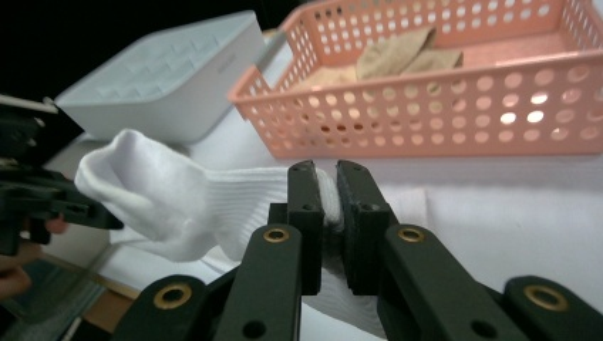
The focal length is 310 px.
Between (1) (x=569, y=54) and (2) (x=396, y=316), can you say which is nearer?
(2) (x=396, y=316)

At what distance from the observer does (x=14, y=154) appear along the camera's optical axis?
237 mm

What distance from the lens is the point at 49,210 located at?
203mm

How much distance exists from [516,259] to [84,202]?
10.92 inches

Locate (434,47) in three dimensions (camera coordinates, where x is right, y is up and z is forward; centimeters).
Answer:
(16.2, 14.8, 37.1)

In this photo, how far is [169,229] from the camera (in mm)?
189

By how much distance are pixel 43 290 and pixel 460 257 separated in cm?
37.5

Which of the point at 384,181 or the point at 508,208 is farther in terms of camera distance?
the point at 384,181

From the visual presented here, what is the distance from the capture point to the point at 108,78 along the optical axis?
57.9cm

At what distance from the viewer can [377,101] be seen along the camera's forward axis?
0.229 m

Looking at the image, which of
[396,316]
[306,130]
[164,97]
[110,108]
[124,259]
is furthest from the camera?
[110,108]

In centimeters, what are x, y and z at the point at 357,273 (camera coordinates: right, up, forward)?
(1.5, -2.7, 8.1)

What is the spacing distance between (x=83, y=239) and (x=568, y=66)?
44.9 centimetres

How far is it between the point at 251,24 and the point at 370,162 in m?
0.309

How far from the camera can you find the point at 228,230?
17.7 cm

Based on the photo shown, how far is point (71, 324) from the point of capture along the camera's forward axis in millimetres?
259

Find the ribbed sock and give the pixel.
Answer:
[177,199]

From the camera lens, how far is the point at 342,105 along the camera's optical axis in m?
0.243
